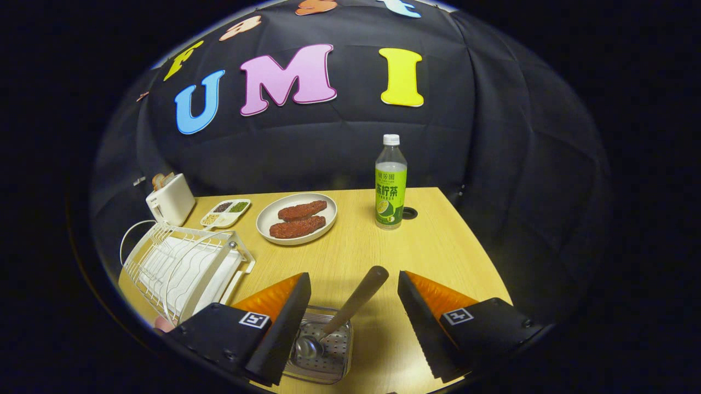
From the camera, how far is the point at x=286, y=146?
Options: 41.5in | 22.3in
22.3in
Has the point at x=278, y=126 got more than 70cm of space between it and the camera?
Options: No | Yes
No
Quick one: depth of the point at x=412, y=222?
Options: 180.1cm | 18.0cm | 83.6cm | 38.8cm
38.8cm
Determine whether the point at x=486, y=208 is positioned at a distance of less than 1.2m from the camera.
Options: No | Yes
Yes
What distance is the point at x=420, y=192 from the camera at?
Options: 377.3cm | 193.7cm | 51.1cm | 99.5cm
51.1cm
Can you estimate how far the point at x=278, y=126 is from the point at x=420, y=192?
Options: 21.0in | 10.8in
21.0in
